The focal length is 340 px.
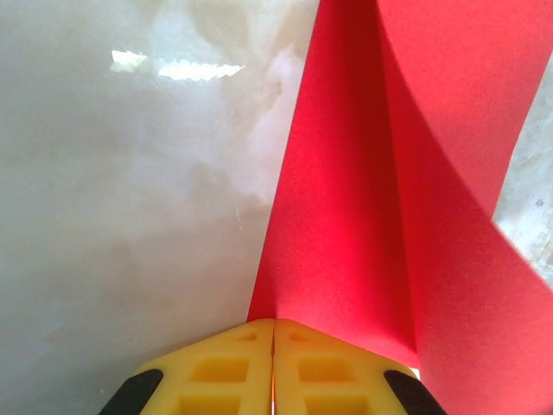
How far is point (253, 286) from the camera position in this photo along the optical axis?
8.3 centimetres

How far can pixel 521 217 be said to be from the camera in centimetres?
18.0

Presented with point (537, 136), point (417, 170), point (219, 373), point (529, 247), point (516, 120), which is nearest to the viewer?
point (219, 373)

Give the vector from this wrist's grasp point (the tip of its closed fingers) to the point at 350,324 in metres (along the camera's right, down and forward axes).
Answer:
(0.025, 0.002, 0.015)

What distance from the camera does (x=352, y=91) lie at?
0.07m

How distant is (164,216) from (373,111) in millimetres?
52

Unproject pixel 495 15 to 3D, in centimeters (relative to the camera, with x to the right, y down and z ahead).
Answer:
(6.1, -5.3, 9.2)

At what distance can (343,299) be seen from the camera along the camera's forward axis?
0.331 ft

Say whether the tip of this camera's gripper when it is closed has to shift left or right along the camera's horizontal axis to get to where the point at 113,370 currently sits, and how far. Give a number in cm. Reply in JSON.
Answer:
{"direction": "left", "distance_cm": 3.3}

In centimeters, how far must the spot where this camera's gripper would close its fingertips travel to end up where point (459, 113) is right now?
8.4

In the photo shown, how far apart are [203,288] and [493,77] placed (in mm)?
106

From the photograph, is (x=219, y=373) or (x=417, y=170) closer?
(x=219, y=373)

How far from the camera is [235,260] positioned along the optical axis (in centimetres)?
7.6

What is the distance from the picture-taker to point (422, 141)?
0.09 metres

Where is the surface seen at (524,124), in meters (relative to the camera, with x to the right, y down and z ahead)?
(0.102, -0.035, 0.135)

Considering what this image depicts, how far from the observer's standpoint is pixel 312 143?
0.240ft

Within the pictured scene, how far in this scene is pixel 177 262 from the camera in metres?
0.07

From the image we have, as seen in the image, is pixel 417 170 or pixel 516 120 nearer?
pixel 417 170

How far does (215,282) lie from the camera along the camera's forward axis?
0.08 metres

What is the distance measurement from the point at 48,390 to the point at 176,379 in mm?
25

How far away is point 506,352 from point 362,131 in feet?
0.29

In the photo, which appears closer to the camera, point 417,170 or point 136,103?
point 136,103

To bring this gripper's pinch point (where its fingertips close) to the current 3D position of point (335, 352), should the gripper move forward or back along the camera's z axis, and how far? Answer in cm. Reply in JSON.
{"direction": "back", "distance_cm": 2.3}

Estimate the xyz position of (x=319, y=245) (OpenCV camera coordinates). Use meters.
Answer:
(0.012, 0.009, 0.086)

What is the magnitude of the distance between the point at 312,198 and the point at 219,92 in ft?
0.11

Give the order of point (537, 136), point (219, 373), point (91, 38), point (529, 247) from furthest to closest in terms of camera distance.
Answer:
1. point (529, 247)
2. point (537, 136)
3. point (219, 373)
4. point (91, 38)

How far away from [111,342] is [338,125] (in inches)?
2.55
